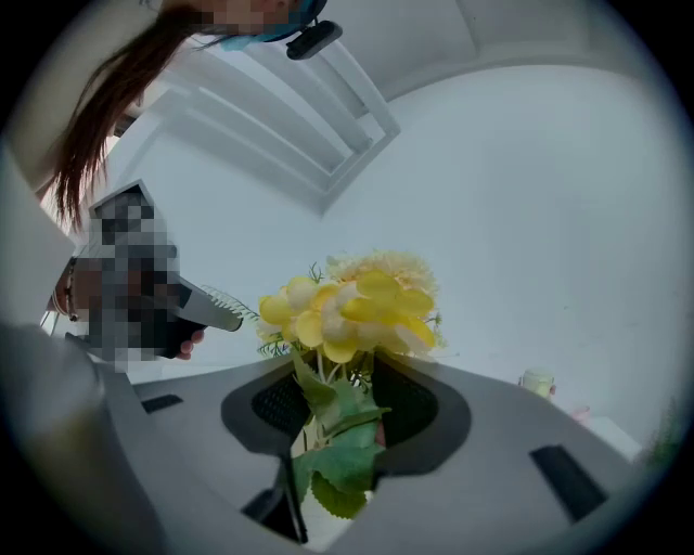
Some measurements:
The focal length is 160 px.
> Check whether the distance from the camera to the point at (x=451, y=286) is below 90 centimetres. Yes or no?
Yes
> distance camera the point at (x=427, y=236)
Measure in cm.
53.0
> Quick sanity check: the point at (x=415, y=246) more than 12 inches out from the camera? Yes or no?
Yes
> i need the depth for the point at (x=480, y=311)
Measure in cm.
37.7
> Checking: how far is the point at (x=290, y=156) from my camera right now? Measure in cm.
81.5
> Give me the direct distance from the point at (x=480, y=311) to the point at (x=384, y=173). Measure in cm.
71.7
